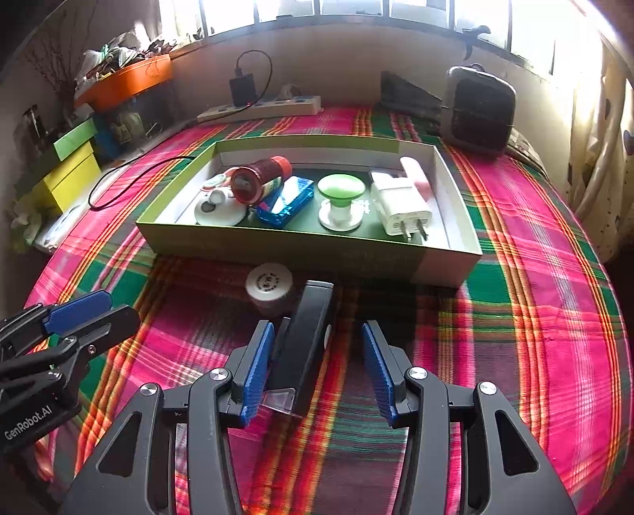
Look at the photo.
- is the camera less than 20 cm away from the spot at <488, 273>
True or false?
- True.
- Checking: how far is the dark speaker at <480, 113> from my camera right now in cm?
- Around 23.6 cm.
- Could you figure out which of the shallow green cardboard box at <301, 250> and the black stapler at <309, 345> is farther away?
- The shallow green cardboard box.
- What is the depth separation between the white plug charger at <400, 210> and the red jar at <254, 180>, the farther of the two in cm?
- Around 2.4 cm.
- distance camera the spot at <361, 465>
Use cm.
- Around 8.5 cm.
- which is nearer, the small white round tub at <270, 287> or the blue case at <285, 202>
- The small white round tub.
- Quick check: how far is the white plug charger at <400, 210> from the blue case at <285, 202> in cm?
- Around 8.6 cm.
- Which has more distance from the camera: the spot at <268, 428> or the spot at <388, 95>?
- The spot at <388, 95>.
